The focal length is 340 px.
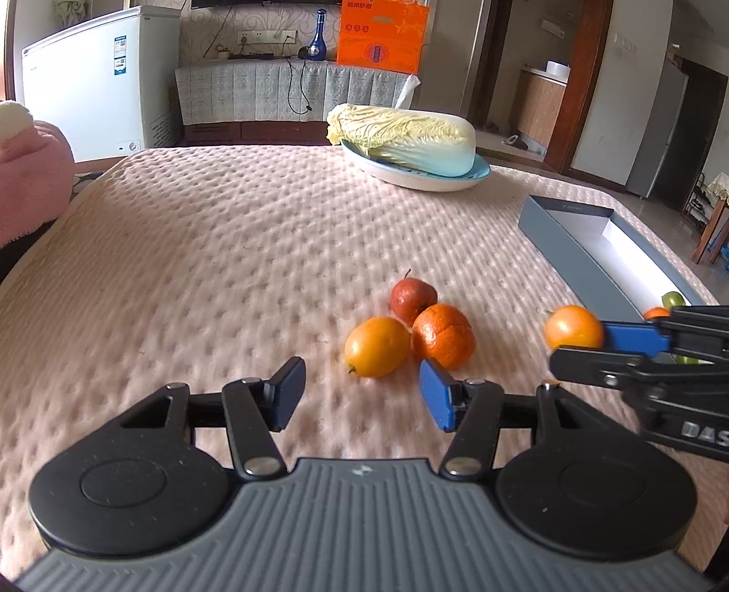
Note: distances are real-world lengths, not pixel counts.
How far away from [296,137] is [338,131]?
134.6 centimetres

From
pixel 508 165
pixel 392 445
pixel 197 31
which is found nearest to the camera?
pixel 392 445

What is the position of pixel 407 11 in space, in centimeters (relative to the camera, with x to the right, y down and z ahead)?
(20.2, -126.7, 117.9)

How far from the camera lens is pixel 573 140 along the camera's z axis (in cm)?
212.3

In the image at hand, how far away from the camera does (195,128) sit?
4.901 ft

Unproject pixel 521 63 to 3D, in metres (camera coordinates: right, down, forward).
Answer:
(1.631, -2.292, 2.671)

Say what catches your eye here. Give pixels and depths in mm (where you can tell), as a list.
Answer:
- white freezer (87, 82)
- napa cabbage (403, 137): 389 mm
- blue-rimmed plate (424, 180): 365 mm

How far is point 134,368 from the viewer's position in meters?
0.164

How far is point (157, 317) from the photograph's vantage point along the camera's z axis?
0.644 ft

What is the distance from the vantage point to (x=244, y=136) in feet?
5.107

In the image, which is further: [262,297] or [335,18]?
[335,18]

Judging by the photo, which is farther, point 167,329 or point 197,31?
point 197,31

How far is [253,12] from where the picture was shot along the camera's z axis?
141.0 centimetres

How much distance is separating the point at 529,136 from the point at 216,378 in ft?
11.418

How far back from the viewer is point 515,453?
6.12 inches

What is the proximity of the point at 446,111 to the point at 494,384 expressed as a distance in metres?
2.229

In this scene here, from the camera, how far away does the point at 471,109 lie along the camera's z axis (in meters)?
1.972

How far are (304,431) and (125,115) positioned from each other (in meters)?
1.719
